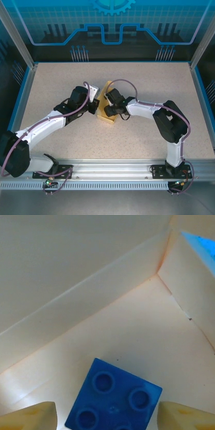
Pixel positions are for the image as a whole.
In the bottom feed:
(1) How far off is the small blue brick at [113, 415] from the hand's fingertips? (Unit: centimeters) Round it.
Solution: Distance is 1 cm.
